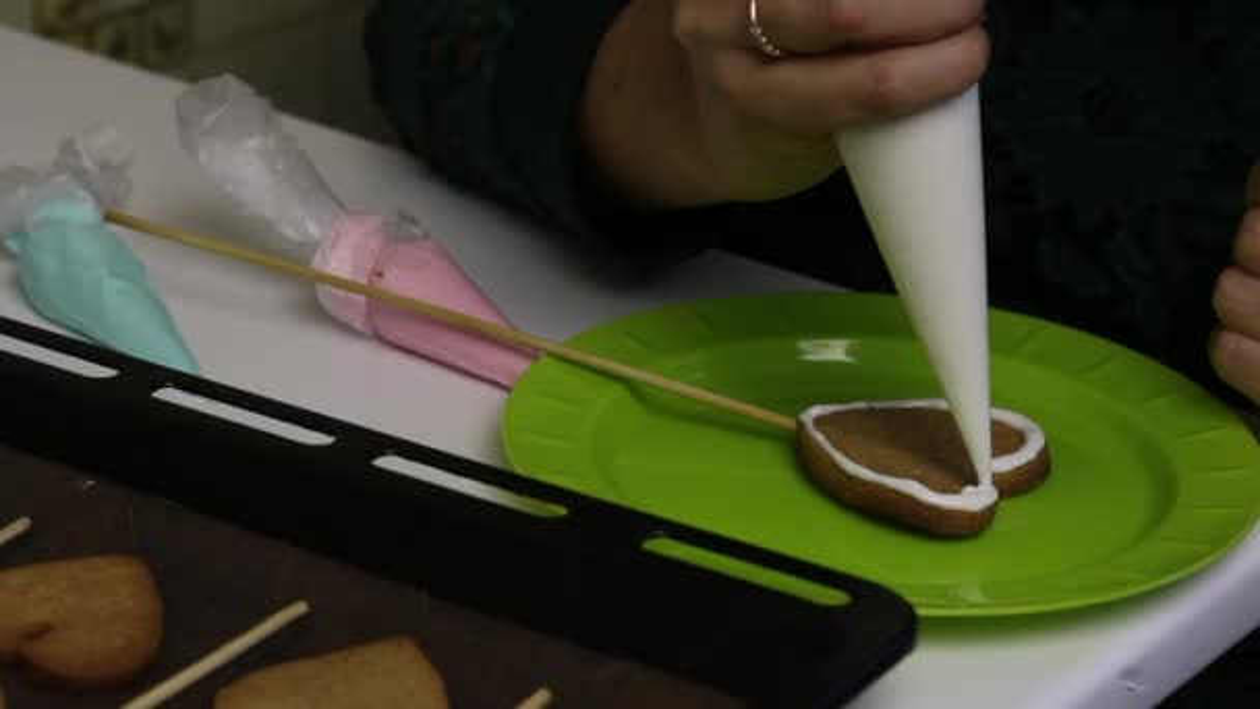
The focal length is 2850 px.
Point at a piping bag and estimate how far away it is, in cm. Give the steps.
Position in the image: (935, 245)
Edge pixels: (906, 117), (985, 486)
Apparent span = √((985 − 906)² + (486 − 117)²) = 377 px
Actual span ≈ 10.6 cm
Distance from the camera = focal length × actual span ÷ apparent span = 2850 × 10.6 ÷ 377 = 80.1 cm
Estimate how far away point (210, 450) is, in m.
0.772
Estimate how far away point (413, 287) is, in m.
0.911
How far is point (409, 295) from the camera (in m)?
0.910
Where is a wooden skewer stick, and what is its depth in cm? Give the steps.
Position in the image: (448, 318)
Edge pixels: (106, 212), (790, 423)
Apparent span = √((790 − 106)² + (423 − 212)²) = 716 px
Actual span ≈ 22.4 cm
Distance from the camera = focal length × actual span ÷ apparent span = 2850 × 22.4 ÷ 716 = 89.2 cm
